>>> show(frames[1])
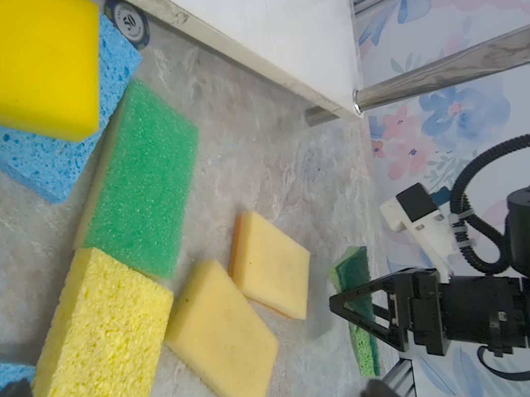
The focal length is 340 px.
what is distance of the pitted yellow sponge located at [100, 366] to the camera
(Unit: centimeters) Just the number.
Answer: 17.0
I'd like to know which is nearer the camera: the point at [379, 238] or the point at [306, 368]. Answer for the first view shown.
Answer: point at [306, 368]
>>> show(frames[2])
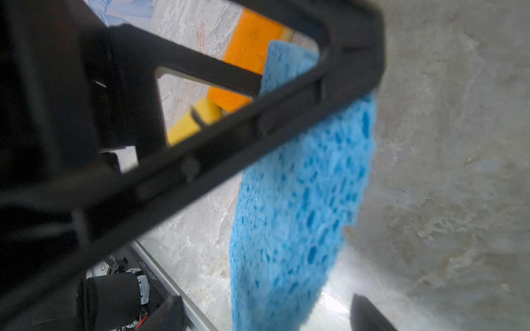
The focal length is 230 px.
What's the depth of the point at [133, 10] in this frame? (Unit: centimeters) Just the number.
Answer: 50.1
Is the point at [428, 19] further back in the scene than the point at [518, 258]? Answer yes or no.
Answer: Yes
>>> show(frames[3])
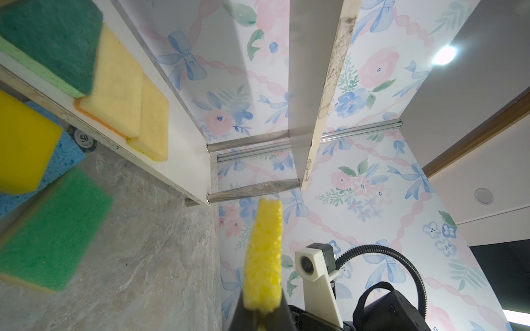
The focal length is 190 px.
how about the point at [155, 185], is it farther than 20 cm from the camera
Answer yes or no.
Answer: Yes
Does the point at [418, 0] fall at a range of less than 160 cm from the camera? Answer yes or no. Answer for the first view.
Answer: Yes
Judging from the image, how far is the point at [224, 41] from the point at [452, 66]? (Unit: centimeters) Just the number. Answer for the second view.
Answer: 26.1
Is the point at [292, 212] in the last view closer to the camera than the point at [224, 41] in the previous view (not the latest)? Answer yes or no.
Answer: No
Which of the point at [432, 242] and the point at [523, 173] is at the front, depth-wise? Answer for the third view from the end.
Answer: point at [432, 242]
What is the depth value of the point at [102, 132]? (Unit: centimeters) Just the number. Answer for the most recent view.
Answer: 22.6
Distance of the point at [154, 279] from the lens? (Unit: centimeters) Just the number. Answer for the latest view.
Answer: 36.7
